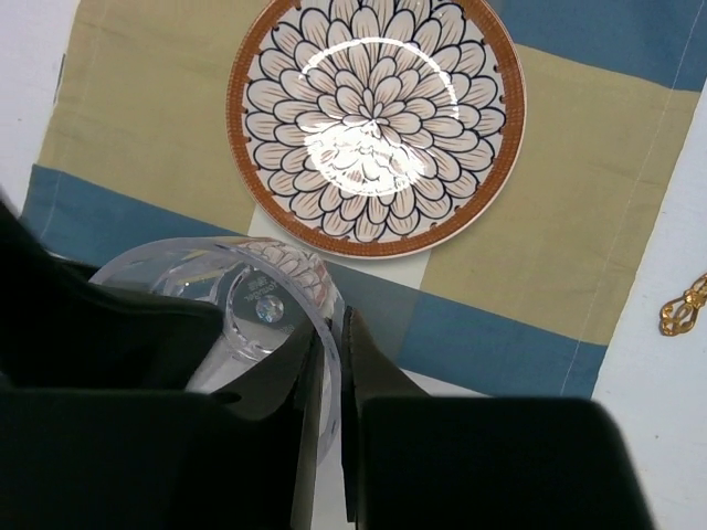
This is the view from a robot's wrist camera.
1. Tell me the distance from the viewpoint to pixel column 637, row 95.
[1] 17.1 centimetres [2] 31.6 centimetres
2
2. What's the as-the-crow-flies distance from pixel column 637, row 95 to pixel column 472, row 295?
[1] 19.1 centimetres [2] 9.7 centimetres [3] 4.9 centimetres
1
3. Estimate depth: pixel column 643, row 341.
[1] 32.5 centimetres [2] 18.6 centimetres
1
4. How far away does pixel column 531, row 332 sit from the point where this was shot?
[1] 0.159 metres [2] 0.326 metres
2
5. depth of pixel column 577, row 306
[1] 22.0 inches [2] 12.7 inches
2
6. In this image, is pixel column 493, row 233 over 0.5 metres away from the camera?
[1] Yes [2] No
2
